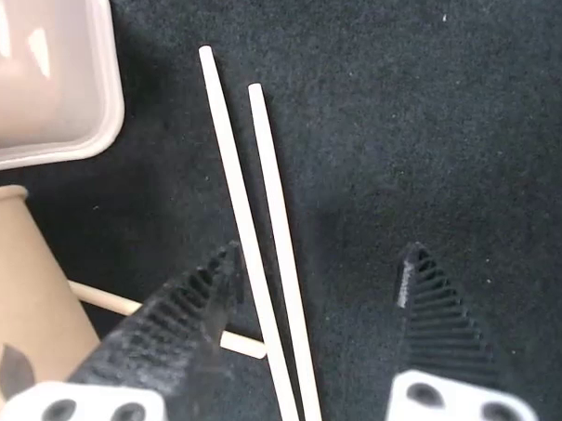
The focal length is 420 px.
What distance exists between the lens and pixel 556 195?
14.5 cm

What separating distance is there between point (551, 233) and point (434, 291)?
6.7 centimetres

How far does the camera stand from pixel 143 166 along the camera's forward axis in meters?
0.16

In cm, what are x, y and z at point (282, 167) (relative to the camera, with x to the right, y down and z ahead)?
(0.1, -1.6, 15.3)

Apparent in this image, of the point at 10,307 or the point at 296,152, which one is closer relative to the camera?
the point at 10,307

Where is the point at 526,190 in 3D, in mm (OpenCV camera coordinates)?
(83, -7, 146)

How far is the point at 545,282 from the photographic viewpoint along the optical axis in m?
0.15

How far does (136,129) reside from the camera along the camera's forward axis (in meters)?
0.16

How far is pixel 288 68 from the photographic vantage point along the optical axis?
0.494ft

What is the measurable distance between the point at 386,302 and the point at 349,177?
47 mm

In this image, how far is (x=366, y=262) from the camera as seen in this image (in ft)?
0.50

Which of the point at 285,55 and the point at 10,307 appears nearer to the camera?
the point at 10,307

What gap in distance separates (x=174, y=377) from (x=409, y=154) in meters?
0.11

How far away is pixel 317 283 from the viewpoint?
6.05 inches

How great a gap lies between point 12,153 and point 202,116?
0.243ft

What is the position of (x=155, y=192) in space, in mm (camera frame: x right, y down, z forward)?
(-47, -7, 157)

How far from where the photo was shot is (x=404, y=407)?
7.5 centimetres

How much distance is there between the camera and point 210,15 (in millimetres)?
152

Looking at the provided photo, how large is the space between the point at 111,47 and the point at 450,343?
146 millimetres

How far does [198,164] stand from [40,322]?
71 mm
